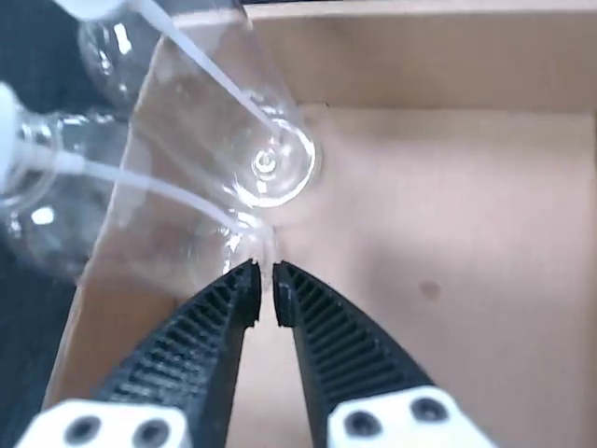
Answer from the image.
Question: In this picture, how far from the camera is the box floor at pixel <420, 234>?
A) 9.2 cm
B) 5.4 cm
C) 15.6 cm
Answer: C)

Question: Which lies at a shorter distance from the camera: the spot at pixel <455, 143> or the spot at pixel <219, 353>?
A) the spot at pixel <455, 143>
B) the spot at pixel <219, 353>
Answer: B)

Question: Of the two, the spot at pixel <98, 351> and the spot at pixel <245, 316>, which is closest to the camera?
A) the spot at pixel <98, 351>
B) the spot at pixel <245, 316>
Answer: B)

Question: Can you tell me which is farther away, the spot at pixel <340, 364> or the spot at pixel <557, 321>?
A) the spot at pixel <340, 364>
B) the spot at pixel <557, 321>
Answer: B)

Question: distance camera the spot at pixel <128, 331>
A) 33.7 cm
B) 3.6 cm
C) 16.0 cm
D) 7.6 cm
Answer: C)

